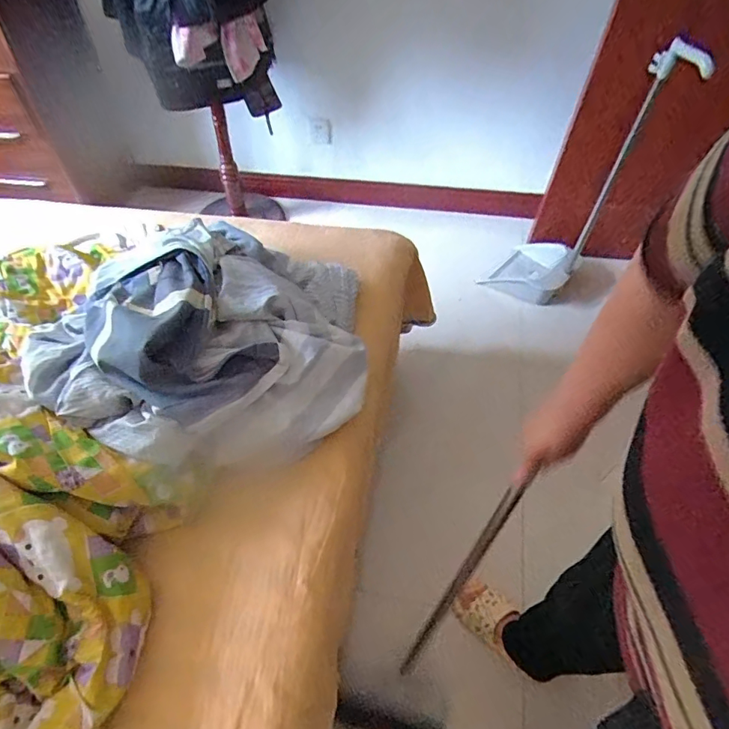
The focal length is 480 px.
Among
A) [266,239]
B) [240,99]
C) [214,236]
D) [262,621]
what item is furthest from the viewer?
[240,99]

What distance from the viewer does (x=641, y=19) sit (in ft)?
4.341

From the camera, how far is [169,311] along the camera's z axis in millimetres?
688

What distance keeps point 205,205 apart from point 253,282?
145.1cm

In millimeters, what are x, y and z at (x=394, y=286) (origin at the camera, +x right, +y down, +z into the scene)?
(59, -165, 1097)

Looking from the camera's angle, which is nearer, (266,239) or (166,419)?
(166,419)

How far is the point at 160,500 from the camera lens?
0.654m

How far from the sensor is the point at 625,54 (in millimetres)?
1370

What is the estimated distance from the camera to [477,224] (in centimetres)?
193.3

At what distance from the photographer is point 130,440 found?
2.101 feet

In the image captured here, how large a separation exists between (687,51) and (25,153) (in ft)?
7.132

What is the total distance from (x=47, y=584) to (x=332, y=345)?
517mm

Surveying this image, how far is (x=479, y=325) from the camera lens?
174.0cm

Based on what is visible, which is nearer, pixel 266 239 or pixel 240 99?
pixel 266 239

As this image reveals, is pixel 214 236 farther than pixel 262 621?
Yes

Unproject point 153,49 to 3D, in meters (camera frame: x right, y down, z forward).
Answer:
(-0.749, -1.091, 1.744)

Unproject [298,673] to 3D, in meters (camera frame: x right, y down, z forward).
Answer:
(-0.093, 0.433, 0.616)

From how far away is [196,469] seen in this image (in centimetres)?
68.0

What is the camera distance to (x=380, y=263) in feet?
3.483

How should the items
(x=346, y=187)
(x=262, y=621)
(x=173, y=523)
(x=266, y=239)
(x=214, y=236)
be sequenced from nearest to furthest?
1. (x=262, y=621)
2. (x=173, y=523)
3. (x=214, y=236)
4. (x=266, y=239)
5. (x=346, y=187)

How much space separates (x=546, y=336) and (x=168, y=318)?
1.442m

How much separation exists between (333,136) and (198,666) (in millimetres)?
1906

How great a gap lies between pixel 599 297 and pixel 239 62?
1.447m
